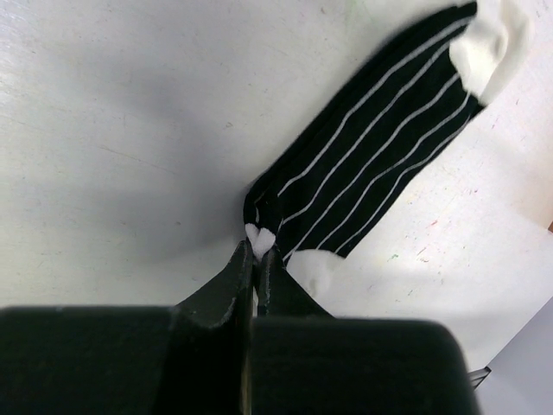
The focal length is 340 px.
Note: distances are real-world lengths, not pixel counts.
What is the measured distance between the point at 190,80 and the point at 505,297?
49.5 centimetres

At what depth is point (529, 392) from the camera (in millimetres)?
612

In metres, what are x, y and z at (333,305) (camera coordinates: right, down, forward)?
(0.042, 0.070, 0.248)

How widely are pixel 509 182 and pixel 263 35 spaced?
250 millimetres

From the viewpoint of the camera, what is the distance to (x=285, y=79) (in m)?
0.14

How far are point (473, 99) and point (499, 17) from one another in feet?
0.13

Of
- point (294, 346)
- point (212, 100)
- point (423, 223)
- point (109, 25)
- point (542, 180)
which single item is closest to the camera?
point (294, 346)

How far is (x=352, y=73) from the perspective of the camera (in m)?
0.15

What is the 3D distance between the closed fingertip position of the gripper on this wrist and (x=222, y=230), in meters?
0.02

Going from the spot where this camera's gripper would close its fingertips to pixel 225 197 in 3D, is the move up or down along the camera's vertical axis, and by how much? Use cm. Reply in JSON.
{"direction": "up", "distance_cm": 2.3}

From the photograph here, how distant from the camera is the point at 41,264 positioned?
130 mm

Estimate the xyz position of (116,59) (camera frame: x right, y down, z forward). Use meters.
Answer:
(-0.050, -0.047, 0.105)

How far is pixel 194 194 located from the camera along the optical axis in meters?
0.14

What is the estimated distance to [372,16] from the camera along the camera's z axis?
0.14 meters

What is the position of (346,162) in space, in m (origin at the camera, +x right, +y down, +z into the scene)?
(0.036, -0.024, 0.169)

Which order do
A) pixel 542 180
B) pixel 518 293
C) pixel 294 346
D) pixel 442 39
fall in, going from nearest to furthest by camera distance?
pixel 294 346
pixel 442 39
pixel 542 180
pixel 518 293

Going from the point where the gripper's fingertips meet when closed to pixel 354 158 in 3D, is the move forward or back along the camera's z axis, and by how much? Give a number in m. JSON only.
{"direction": "forward", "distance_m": 0.021}

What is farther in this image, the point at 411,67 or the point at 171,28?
the point at 411,67

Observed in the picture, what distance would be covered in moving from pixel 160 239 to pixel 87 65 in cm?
7.4

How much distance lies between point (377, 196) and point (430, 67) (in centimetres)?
7.1

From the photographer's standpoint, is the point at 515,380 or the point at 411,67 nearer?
the point at 411,67

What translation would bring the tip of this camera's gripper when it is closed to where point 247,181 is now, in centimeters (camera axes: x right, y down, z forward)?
(-0.7, -3.1, 0.4)

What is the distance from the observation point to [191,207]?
14.7 cm

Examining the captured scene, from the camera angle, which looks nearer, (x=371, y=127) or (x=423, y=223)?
(x=371, y=127)

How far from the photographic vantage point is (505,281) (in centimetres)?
40.9

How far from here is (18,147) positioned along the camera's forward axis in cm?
10.6

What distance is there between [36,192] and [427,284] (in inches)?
11.85
